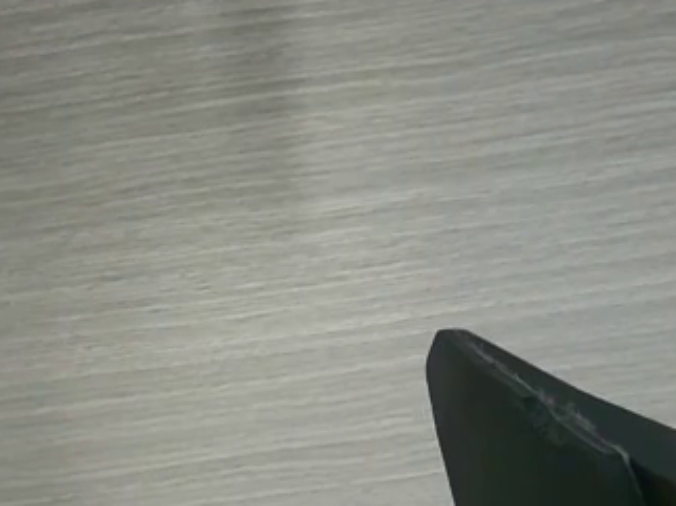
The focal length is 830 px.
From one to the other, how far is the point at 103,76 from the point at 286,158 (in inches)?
2.92

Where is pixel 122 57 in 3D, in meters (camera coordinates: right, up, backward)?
(-0.078, 0.071, -0.292)

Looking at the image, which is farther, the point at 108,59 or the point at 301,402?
the point at 301,402

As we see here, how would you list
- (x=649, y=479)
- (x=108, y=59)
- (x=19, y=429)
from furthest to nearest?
(x=19, y=429) → (x=108, y=59) → (x=649, y=479)

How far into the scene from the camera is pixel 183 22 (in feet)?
0.960

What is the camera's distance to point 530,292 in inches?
13.32

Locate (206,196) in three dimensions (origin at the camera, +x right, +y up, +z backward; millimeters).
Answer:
(-50, 21, -309)

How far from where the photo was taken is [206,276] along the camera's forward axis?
0.317 meters

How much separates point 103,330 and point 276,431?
0.081 metres

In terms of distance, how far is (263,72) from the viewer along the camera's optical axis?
11.87 inches

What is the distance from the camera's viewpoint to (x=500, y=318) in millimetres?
339

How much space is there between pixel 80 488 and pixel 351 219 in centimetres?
15.6

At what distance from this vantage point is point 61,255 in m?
0.306

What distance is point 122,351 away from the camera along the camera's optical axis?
1.046 feet

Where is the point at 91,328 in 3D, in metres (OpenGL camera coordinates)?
(-0.097, -0.030, -0.314)

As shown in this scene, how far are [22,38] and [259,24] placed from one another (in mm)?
87

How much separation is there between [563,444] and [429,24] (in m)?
0.230

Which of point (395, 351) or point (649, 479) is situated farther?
point (395, 351)

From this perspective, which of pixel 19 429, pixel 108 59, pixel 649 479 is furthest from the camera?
pixel 19 429

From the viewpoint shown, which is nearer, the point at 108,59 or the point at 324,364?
the point at 108,59

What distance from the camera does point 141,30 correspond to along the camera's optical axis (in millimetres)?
291

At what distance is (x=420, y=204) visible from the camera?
0.323m

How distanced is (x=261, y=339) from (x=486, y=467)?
20.4cm
